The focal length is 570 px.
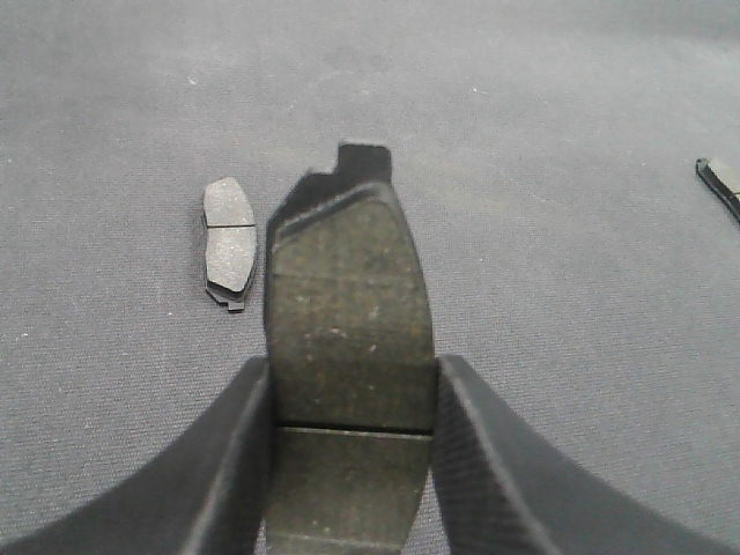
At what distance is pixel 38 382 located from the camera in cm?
31.7

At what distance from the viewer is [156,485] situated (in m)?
0.077

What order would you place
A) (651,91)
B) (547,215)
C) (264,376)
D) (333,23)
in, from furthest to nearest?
(651,91) > (333,23) > (547,215) > (264,376)

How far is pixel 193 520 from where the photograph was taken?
67 mm

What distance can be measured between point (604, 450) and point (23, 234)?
39.4cm

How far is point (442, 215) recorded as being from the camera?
1.506 ft

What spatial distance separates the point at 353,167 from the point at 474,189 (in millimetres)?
387

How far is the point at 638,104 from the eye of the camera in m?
0.629

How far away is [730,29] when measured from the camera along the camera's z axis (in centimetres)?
81.5

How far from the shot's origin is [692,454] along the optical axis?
0.372 metres

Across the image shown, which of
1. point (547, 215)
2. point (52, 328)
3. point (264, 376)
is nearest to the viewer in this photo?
point (264, 376)

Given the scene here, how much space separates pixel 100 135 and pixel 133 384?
208 millimetres

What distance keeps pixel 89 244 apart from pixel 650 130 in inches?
21.52

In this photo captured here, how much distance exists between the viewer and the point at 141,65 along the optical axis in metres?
0.499

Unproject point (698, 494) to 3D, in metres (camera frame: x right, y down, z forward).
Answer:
(0.215, 0.150, 0.357)

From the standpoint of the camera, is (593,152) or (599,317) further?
(593,152)

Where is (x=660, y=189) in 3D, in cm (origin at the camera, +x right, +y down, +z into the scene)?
(28.9, -6.1, 54.0)

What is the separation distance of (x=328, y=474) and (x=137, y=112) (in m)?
0.411

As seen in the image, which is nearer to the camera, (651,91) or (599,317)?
(599,317)

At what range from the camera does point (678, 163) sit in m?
0.572

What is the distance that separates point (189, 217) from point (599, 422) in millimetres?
309

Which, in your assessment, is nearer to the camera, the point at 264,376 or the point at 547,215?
the point at 264,376

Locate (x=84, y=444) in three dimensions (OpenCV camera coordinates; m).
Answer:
(-0.141, 0.100, 0.302)
